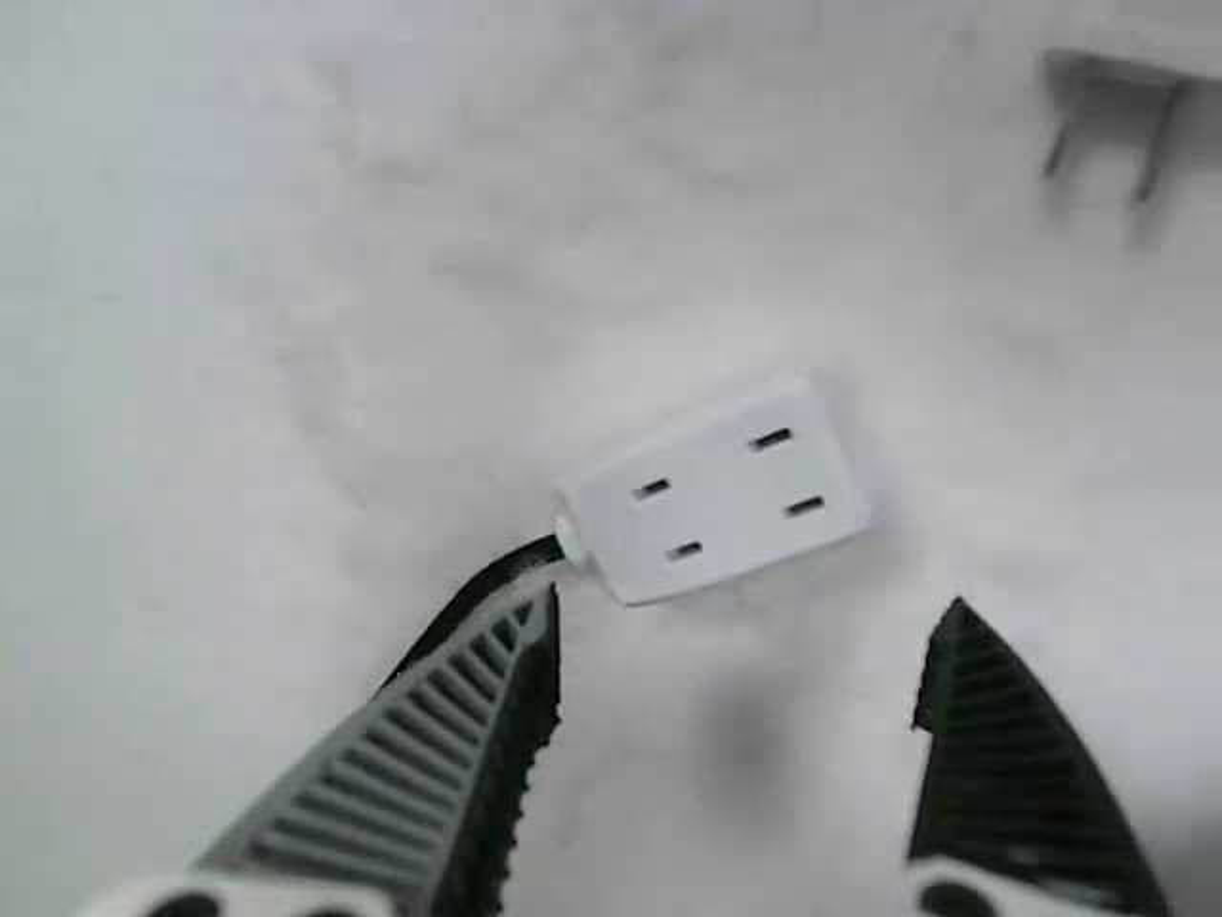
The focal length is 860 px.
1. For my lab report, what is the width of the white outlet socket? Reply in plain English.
A grasp on the white outlet socket requires a jaw opening of about 2.7 cm.
